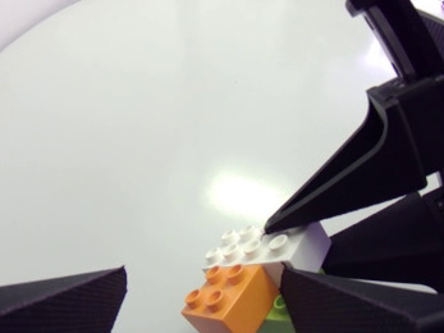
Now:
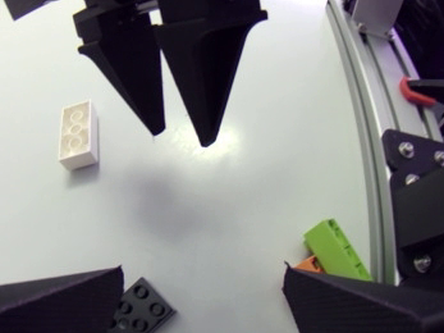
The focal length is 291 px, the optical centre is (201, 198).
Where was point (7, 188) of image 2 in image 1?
hidden
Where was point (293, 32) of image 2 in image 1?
hidden
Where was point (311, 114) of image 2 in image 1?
hidden
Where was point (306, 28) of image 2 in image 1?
hidden
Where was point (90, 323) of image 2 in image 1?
on the gripper
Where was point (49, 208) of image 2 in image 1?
[147, 328]
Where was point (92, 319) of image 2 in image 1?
on the gripper
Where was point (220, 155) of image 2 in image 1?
hidden
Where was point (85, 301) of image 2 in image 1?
on the gripper
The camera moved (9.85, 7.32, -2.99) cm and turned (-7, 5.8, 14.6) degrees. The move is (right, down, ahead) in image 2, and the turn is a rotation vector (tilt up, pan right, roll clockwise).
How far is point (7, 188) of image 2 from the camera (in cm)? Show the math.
Match in image 1: hidden, so can't triangulate
Depth ≈ 24.7 cm
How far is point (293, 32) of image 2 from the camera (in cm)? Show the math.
Match in image 1: hidden, so can't triangulate
Depth ≈ 31.6 cm
